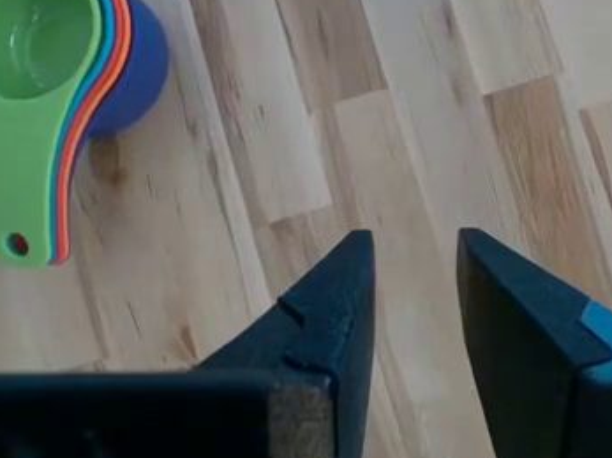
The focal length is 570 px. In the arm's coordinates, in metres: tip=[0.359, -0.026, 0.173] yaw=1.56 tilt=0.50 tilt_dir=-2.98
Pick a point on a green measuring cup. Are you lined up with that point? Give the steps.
Green measuring cup: pixel (22, 29)
Spot straight below the gripper: (421, 240)
Error right in the image ≈ -0.182 m
Error up in the image ≈ 0.096 m
Image right, in the arm's axes = (cos(yaw), sin(yaw)) = (cos(1.56), sin(1.56)) = (0.011, 1.000)
Image up, in the arm's axes = (-sin(yaw), cos(yaw)) = (-1.000, 0.011)
Move = error right * image right + error up * image up = -0.182 * (0.011, 1.000) + 0.096 * (-1.000, 0.011) = (-0.098, -0.181) m
Target = tip + move = (0.359, -0.026) + (-0.098, -0.181) = (0.261, -0.207) m
Length of the move = sqrt((-0.098)^2 + (-0.181)^2) = 0.206 m
Lined up (within 0.02 m)? 0.206 >= 0.02, so no
